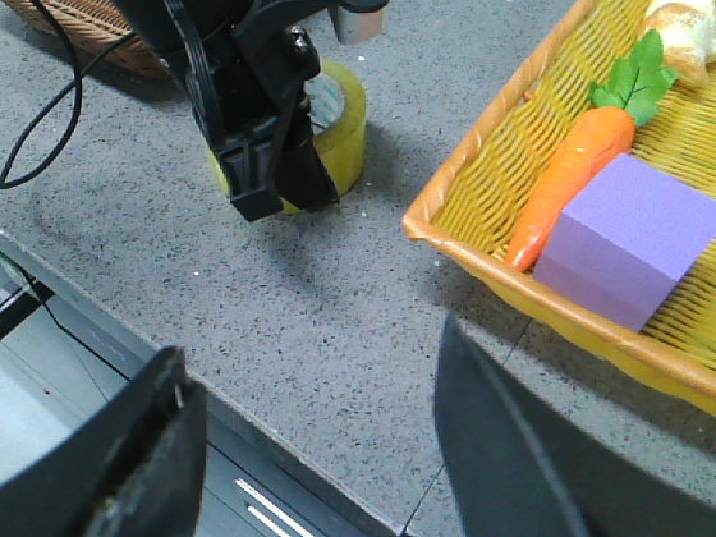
Query: With depth held fixed, what translation aligns the gripper with the croissant? I need it in cm. Digits only. Count right and down as positive.
Result: [+25.4, -4.8]
Query: Need to know: does aligning with the yellow basket at pixel column 467, row 207 require a leftward move of the jaws? (Y/N)
Result: N
Query: How far should the hand move laterally to line up with the purple block? I need it in cm. Digits only. Count right as positive.
Result: +15.3
Query: Ignoring left-right and up-down, how far ahead of the fingers along the approach axis is the croissant? I need it in cm. Digits only.
Result: 36.2
Query: Tell me how much farther the gripper must advance to line up with the purple block. I need it in cm. Digits only.
Result: 18.4
